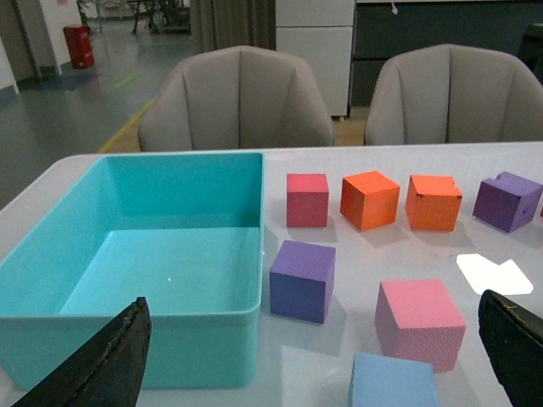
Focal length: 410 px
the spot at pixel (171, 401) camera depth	34.9 centimeters
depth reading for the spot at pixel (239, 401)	34.8 centimeters
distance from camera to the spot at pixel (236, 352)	32.9 centimeters
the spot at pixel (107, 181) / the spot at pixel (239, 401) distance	38.0 centimeters
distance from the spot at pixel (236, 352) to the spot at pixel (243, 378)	3.7 centimeters
